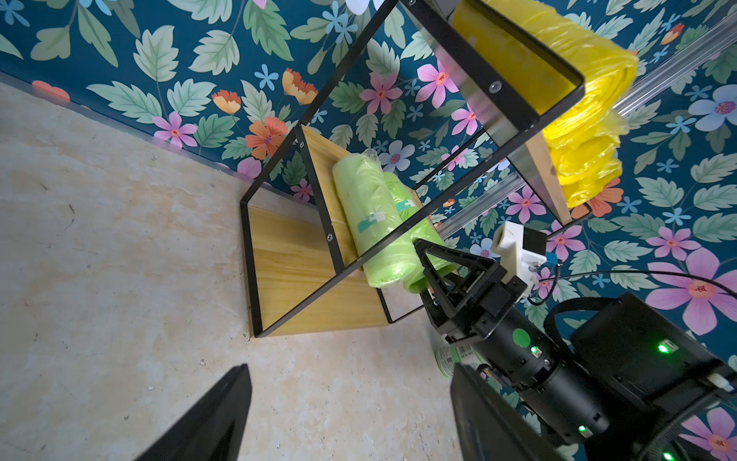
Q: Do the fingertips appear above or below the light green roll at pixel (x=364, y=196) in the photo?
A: below
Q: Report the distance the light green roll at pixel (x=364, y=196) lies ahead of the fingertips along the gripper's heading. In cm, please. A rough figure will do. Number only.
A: 19
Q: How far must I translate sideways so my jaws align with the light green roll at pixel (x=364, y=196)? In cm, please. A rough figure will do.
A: right: 1
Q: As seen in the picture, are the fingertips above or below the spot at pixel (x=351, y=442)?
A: above
